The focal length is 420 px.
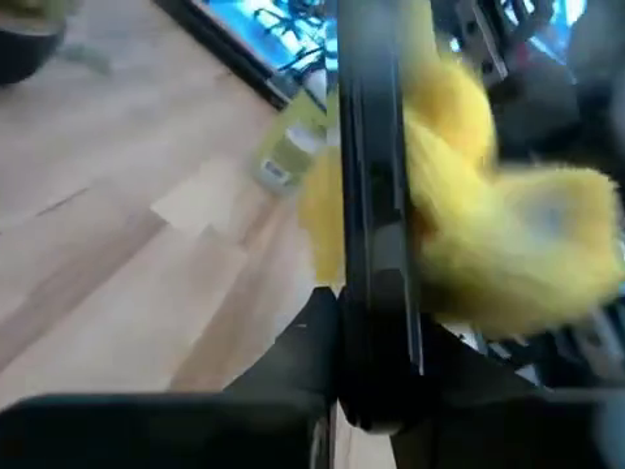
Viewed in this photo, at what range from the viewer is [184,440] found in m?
0.036

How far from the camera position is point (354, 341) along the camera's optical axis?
70 millimetres

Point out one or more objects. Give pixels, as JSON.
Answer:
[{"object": "black smartphone", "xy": [371, 170]}, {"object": "yellow plush toy", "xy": [487, 248]}]

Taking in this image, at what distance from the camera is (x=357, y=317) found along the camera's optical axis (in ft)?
0.230

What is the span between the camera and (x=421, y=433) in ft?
0.203

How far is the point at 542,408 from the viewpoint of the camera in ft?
0.113

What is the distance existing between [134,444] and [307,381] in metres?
0.029

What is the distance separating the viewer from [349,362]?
70mm

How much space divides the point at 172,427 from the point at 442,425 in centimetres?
3.4

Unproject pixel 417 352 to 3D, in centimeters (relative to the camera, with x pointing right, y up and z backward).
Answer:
(1.7, -1.9, -6.8)

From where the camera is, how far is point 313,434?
0.119 ft

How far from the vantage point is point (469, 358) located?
67mm

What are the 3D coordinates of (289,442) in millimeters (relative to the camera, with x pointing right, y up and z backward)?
(-2, -18, -36)

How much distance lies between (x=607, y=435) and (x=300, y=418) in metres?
0.026
